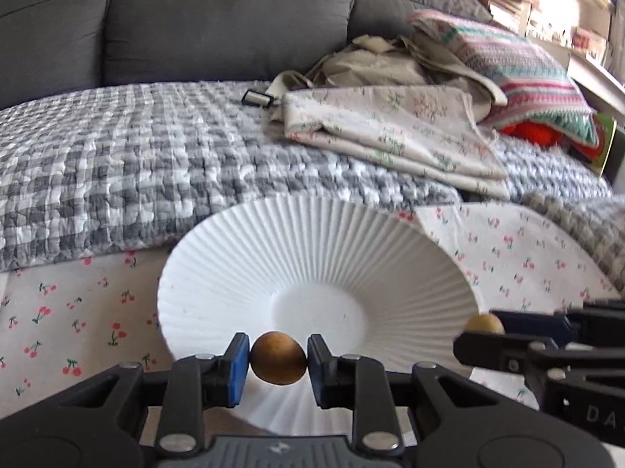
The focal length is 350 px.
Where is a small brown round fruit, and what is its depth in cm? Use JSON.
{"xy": [277, 355], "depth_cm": 13.6}
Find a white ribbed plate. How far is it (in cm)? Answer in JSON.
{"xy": [297, 265], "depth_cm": 27.4}
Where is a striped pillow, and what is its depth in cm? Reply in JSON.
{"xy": [539, 90], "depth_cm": 44.0}
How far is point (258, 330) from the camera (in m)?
0.228
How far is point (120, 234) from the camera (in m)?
0.276
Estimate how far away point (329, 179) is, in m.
0.338
